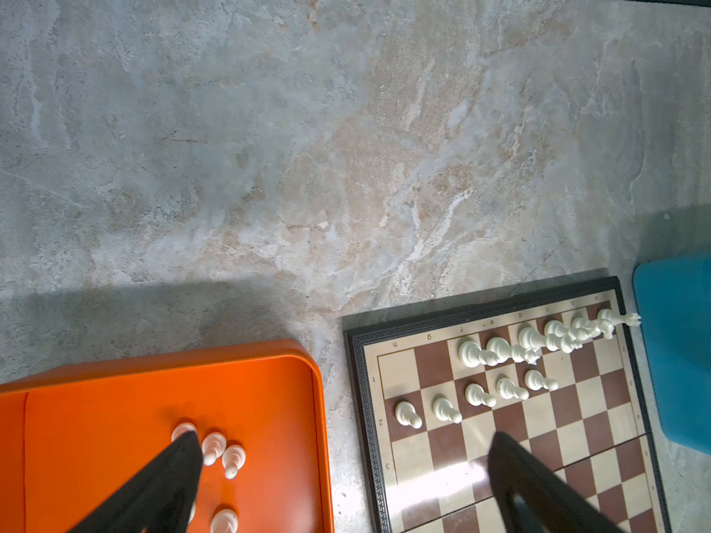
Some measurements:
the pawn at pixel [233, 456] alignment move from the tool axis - Left by 7.5 cm, down by 11.0 cm
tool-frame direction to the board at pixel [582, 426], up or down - Down
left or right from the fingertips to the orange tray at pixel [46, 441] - Left
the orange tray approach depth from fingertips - 6.8 cm
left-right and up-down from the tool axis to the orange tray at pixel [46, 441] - Left by 19.0 cm, down by 8.8 cm
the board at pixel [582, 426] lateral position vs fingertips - Right by 22.3 cm
